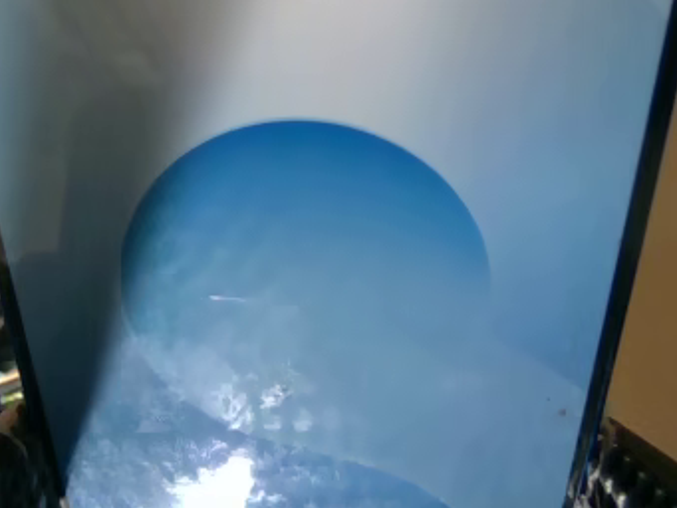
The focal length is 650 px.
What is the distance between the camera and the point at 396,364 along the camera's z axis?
0.082 m

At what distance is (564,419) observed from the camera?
0.279 feet

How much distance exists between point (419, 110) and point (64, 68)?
0.124 feet

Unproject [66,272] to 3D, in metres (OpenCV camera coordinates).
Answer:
(-0.033, 0.002, 0.078)

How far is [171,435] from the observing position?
8.8cm

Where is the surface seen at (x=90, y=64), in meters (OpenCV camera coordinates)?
(-0.026, -0.020, 0.066)

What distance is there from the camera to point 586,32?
0.064 metres

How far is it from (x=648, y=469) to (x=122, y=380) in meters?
0.068

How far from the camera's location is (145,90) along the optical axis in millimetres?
67

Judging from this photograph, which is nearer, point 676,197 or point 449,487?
point 449,487

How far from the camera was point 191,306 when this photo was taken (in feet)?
0.258

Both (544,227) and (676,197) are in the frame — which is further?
(676,197)

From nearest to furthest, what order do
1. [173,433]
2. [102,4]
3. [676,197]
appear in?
[102,4]
[173,433]
[676,197]

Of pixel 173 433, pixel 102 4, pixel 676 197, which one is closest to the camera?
pixel 102 4

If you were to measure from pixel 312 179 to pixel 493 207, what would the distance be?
0.067 ft

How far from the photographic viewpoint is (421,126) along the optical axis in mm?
68

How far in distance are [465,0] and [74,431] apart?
74 millimetres

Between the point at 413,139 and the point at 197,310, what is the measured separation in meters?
0.033

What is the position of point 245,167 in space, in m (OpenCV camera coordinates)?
(-0.010, -0.010, 0.071)

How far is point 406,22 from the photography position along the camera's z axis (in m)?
0.064

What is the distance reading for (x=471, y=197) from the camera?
7.2 cm
